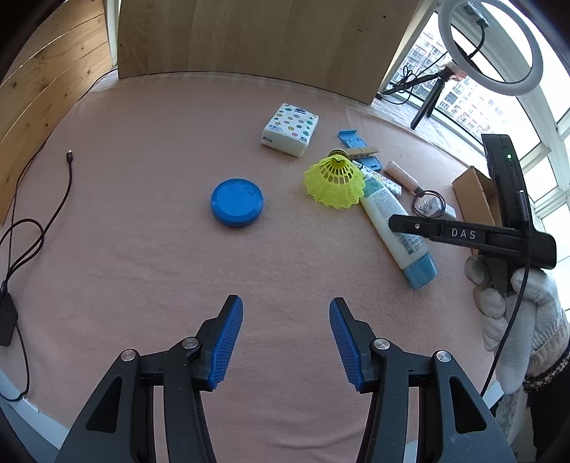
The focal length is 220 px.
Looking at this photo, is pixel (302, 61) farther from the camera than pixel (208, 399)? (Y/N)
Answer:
Y
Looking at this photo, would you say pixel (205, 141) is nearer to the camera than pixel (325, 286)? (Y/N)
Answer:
N
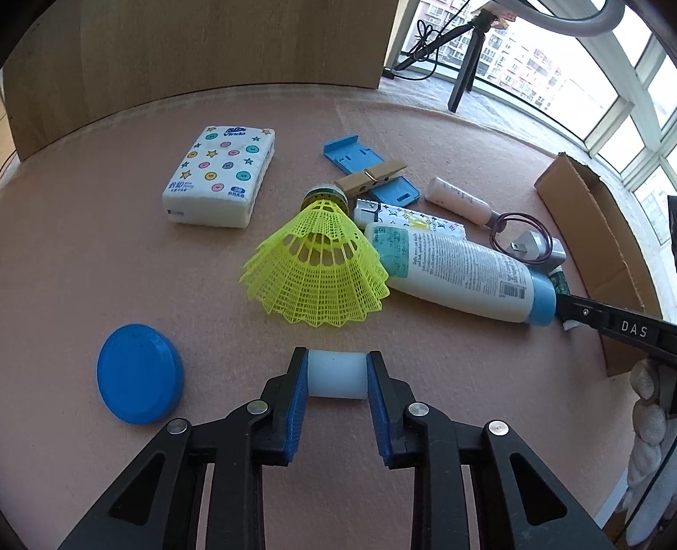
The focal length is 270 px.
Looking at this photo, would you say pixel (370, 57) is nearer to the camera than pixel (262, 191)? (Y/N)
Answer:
N
